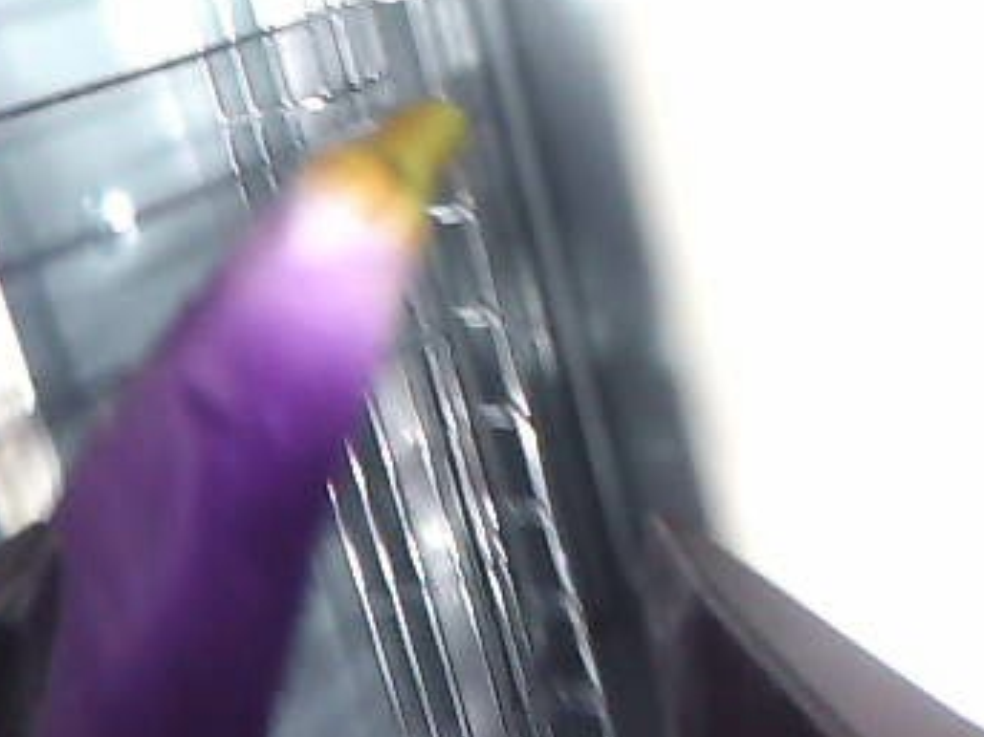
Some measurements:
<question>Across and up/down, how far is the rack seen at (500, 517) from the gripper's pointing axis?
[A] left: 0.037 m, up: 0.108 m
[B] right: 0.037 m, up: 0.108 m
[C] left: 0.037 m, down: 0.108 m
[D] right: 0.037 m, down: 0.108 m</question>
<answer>D</answer>
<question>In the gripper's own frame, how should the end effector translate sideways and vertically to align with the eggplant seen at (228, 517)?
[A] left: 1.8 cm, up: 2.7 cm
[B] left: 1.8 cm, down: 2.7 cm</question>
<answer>B</answer>
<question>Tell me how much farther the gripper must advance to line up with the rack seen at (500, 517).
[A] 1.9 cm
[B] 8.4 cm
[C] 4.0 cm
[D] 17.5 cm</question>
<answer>D</answer>
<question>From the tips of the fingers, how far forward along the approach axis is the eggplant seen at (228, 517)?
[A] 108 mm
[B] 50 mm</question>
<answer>B</answer>
